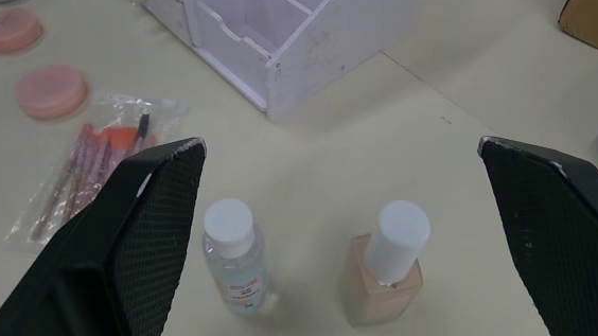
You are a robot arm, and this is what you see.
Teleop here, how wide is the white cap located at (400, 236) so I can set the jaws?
2.1 centimeters.
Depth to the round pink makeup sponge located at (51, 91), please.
36.0 centimeters.
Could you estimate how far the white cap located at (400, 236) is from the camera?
17.9 centimeters.
